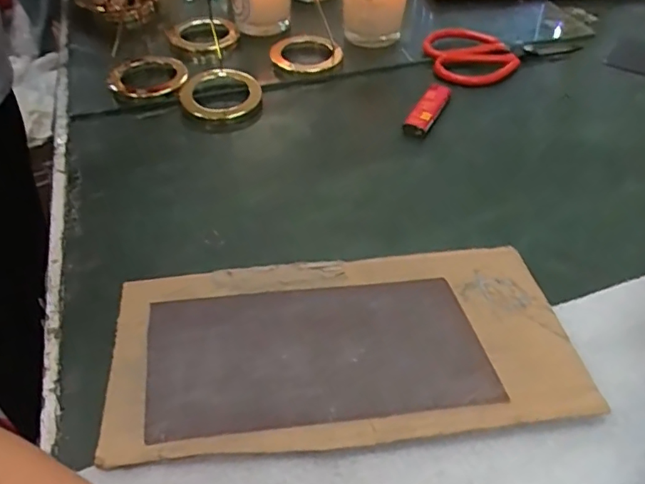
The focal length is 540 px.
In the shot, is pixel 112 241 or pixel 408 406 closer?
pixel 408 406

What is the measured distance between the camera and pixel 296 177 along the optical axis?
17.65 inches

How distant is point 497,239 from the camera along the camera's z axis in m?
0.42

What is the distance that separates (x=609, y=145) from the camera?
49.5cm

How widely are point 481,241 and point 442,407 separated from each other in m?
0.15

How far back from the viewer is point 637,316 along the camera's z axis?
362 mm

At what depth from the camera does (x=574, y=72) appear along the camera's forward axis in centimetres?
56.9

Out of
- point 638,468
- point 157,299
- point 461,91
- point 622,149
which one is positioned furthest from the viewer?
point 461,91

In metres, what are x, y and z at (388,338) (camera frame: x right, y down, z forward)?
(0.041, 0.060, 0.337)

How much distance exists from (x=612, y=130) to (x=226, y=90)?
373 mm

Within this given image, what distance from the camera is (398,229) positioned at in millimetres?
426

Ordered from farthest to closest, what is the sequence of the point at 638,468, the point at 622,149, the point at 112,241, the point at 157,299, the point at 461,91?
the point at 461,91 → the point at 622,149 → the point at 112,241 → the point at 157,299 → the point at 638,468

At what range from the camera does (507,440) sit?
295 millimetres

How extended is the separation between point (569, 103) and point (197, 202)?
37.5 cm

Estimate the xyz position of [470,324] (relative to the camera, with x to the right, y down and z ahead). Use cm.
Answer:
(9.4, 5.3, 34.8)

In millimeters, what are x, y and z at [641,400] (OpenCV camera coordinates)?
(185, 92, 316)

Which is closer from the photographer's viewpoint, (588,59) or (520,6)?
(588,59)

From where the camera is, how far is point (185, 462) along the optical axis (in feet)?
0.94

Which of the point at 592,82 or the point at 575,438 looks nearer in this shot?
the point at 575,438

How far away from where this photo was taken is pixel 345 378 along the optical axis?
318 millimetres

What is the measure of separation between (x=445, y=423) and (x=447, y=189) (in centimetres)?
21.4

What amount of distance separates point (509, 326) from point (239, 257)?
0.642ft

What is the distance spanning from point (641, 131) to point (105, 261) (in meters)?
0.48
